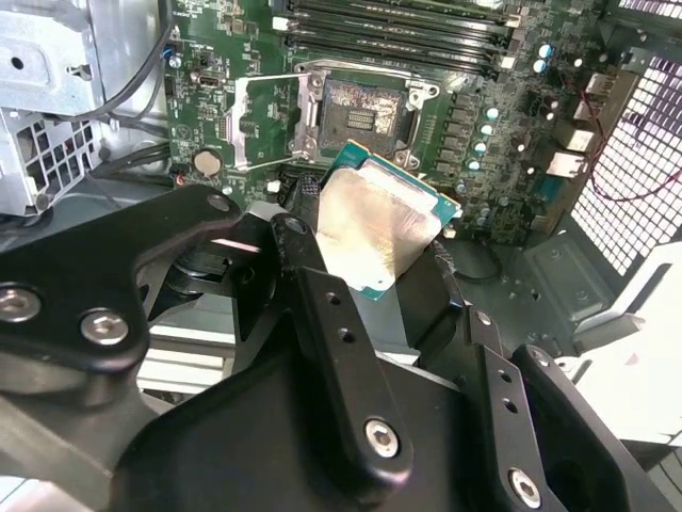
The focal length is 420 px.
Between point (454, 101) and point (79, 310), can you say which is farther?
point (454, 101)

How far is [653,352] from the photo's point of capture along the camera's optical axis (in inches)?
9.59

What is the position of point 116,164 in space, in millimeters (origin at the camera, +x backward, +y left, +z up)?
(-340, 180, 72)

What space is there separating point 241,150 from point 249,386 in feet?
0.765

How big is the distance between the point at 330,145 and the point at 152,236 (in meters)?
0.252

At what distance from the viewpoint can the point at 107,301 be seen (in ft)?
0.217

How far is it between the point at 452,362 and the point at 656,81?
247mm

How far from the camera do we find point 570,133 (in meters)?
0.290

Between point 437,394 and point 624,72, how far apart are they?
28.6 centimetres

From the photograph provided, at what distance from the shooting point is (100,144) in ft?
1.118

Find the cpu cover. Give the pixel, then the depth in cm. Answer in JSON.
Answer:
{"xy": [261, 122], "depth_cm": 31.5}

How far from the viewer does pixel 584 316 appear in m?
0.253

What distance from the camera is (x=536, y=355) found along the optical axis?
111 millimetres

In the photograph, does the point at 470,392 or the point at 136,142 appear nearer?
the point at 470,392

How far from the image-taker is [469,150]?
324mm

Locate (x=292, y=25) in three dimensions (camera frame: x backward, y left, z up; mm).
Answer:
(-270, 30, 147)

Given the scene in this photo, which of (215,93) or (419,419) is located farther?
(215,93)

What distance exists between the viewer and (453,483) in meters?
0.068
